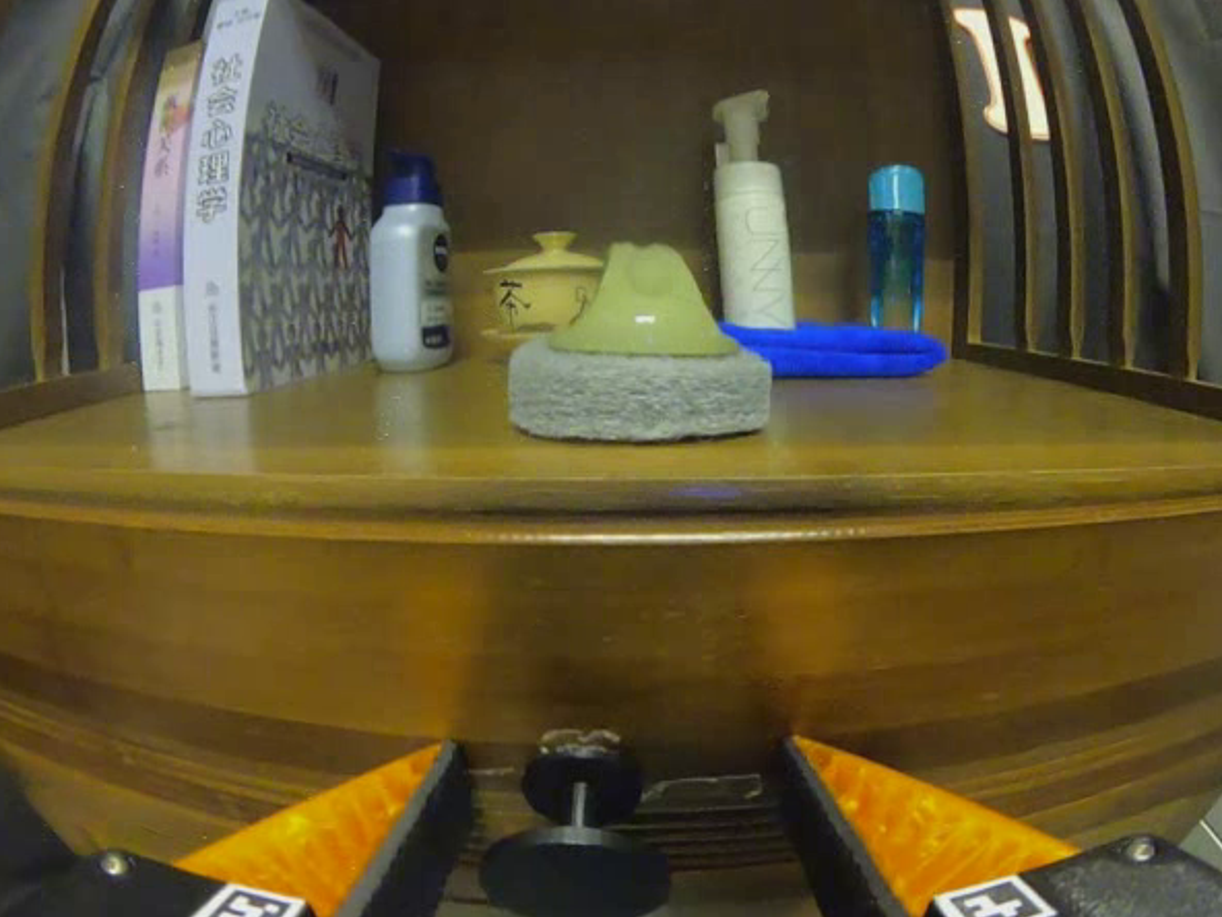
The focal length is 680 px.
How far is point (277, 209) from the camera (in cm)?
28.2
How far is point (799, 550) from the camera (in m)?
0.132
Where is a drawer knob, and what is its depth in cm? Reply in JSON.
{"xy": [576, 860], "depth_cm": 10.5}
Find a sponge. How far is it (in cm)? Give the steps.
Position in the image: (638, 348)
Edges: (525, 342), (737, 342)
Span in pixels = 737 − 525 = 212 px
Actual span ≈ 5.9 cm
Distance = focal length × actual span / span in pixels = 680 × 5.9 / 212 = 18.9 cm
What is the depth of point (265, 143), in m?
0.258
